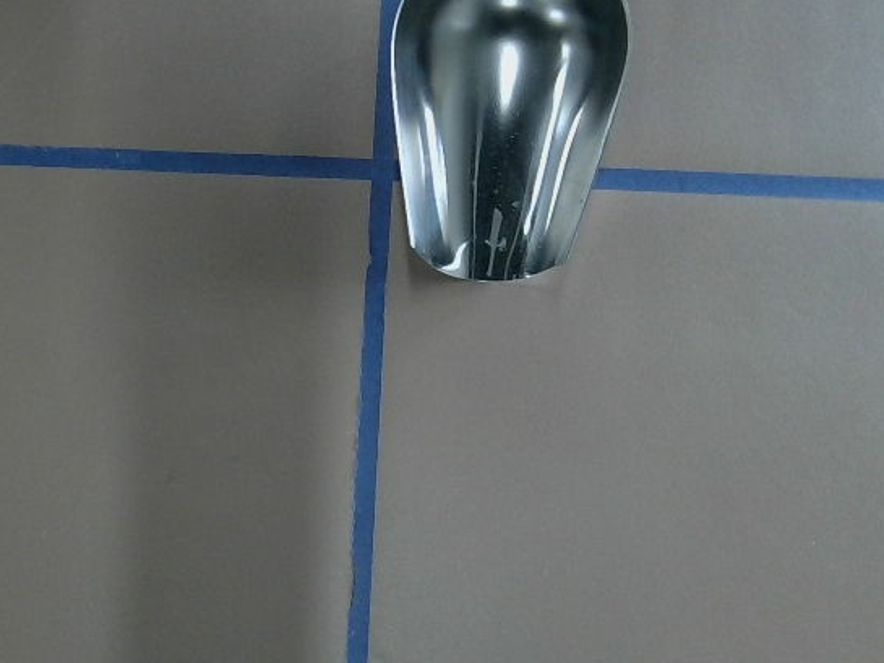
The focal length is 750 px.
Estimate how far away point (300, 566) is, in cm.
35.1
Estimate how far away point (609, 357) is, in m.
0.345
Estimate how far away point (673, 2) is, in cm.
34.5
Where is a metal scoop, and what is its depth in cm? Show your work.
Position in the image: (510, 31)
Endpoints: (393, 82), (620, 82)
Span in pixels = 620 - 393 = 227 px
True span ≈ 9.3 cm
Depth = focal length × true span / span in pixels = 750 × 9.3 / 227 = 30.7 cm
